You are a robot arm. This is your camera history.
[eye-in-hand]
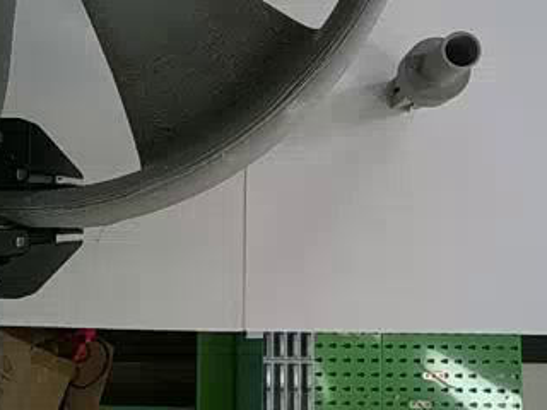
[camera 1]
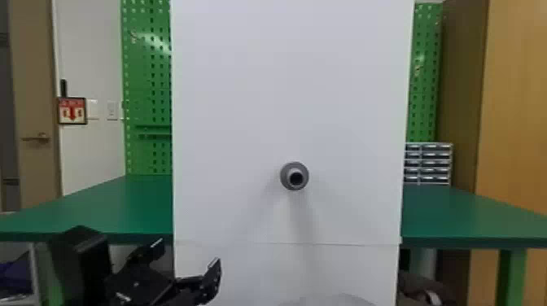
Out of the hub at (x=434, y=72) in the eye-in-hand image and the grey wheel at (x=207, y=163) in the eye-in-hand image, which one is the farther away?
the hub
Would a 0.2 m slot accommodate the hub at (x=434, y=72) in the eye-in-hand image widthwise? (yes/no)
yes
